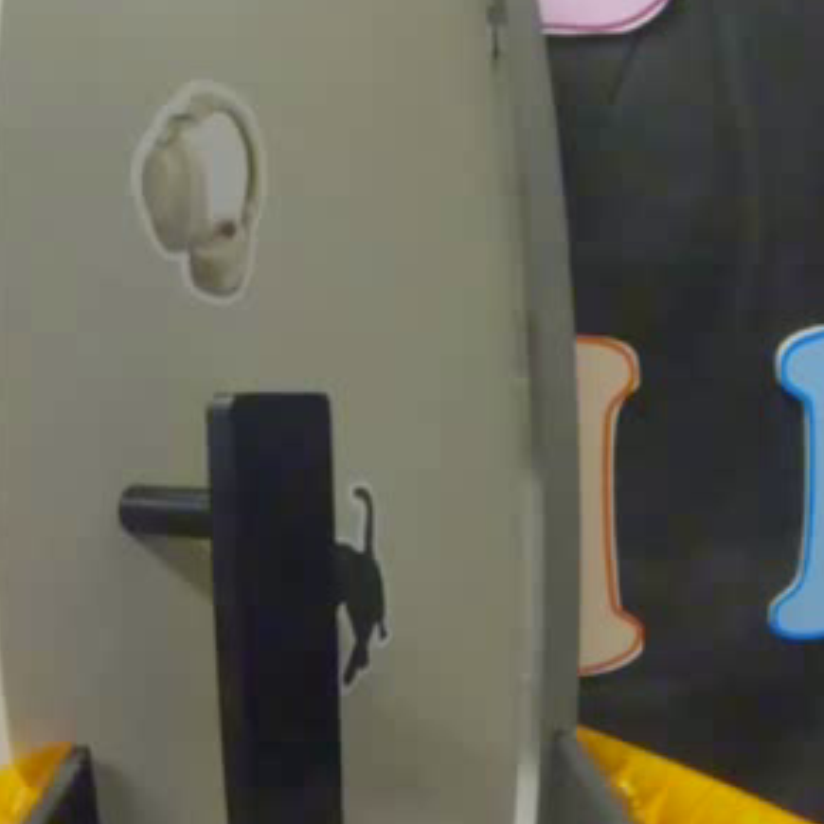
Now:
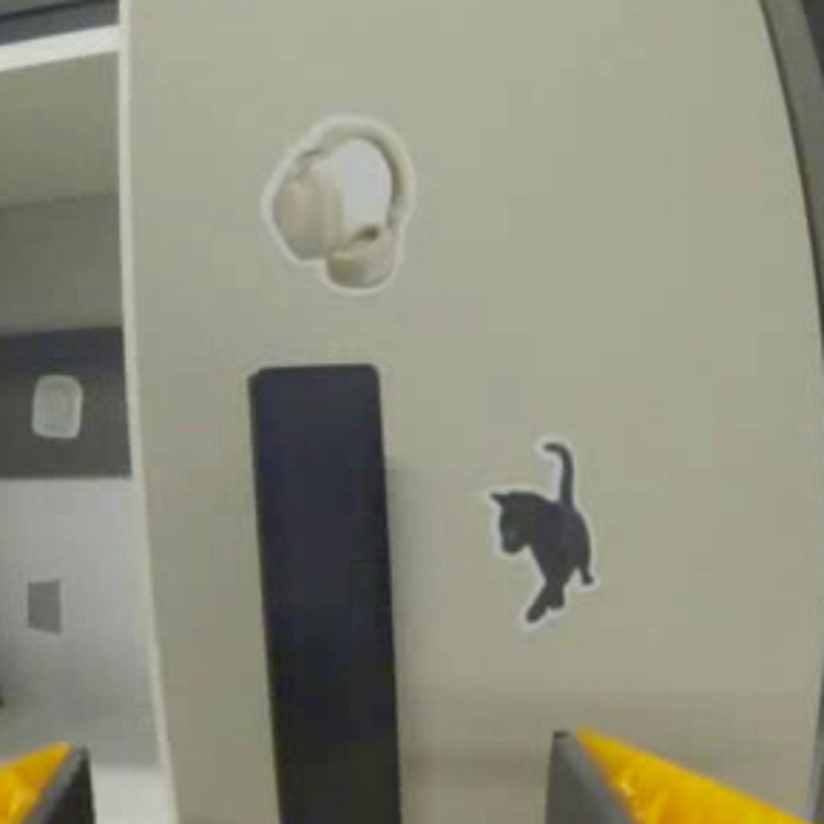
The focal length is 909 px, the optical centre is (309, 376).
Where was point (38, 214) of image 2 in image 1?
out of view
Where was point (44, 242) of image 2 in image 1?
out of view
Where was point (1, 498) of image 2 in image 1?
out of view
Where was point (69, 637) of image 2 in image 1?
out of view
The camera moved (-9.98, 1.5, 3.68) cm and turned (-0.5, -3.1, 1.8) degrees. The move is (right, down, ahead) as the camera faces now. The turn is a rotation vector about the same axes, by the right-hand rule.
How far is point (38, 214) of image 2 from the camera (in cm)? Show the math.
Same point in image 1: out of view, so can't triangulate
Depth ≈ 76.3 cm
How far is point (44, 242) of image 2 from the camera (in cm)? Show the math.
Same point in image 1: out of view, so can't triangulate
Depth ≈ 76.2 cm
